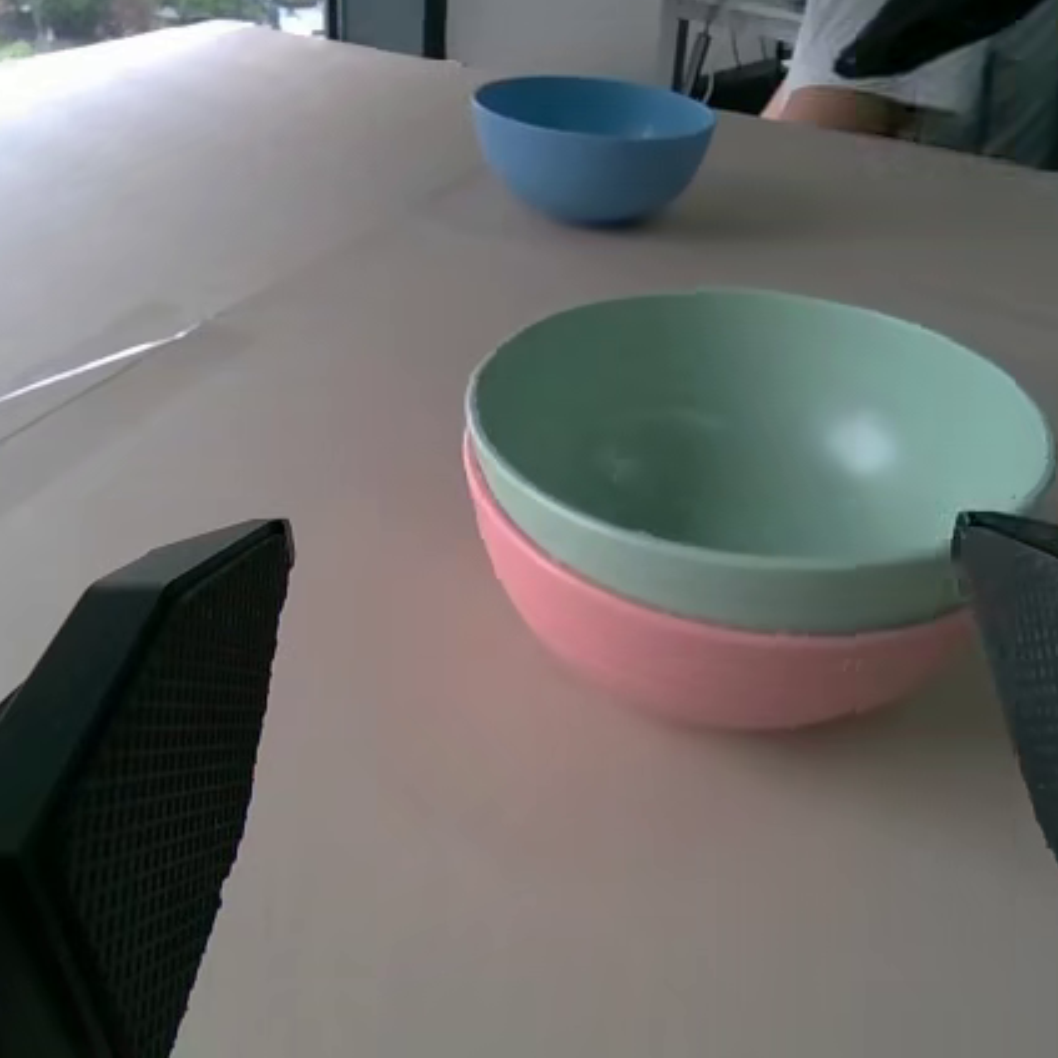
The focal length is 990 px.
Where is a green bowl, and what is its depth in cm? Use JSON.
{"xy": [739, 457], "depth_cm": 29.9}
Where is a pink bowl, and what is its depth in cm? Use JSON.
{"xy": [694, 672], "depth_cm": 20.8}
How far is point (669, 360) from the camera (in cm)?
30.5
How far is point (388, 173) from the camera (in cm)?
59.2
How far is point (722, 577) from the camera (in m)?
0.190
